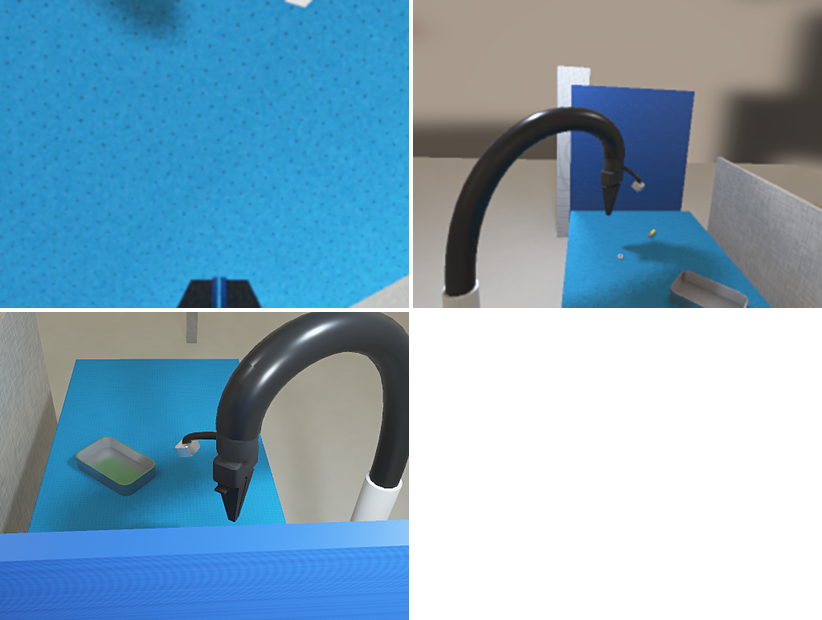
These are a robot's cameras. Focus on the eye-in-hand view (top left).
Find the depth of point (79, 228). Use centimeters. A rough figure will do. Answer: Looks like 29 cm.
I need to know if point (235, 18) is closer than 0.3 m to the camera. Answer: yep
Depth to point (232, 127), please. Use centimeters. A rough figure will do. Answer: Close to 26 cm.
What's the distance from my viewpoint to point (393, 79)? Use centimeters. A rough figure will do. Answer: Depth: 25 cm.
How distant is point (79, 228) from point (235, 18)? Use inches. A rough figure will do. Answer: It comes to 6 in.
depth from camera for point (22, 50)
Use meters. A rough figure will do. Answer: The camera is 0.25 m from point (22, 50).
